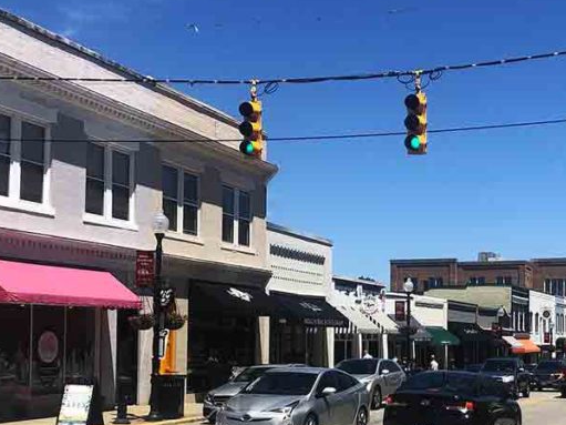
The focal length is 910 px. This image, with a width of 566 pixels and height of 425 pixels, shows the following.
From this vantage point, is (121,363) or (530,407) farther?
(530,407)

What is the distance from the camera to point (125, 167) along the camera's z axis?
2673 cm

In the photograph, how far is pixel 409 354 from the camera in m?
43.1

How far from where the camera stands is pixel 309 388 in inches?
690

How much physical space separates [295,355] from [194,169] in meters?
10.7

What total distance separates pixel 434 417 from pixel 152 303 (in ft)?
34.3

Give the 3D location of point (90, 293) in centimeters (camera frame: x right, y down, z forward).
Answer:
(-480, 203, 2315)

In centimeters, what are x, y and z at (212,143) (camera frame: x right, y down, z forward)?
(-229, -222, 3023)

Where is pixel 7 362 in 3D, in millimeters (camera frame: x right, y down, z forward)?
(-6605, 3604, 22293)

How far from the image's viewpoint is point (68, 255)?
77.9 feet

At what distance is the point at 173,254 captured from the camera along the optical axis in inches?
1104

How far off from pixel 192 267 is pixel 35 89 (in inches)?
332

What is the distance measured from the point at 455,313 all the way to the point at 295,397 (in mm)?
42608

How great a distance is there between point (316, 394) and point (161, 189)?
1223cm

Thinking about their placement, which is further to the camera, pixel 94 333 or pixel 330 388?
pixel 94 333

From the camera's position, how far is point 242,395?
17.5 m

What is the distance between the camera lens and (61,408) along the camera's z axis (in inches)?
786

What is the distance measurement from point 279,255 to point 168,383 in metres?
13.7

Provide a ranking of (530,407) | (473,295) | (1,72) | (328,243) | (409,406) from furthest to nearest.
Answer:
1. (473,295)
2. (328,243)
3. (530,407)
4. (1,72)
5. (409,406)

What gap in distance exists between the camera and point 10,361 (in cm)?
2238

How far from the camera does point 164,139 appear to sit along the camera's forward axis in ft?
92.1

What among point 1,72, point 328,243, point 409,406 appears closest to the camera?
point 409,406

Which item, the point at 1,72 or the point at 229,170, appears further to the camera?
the point at 229,170
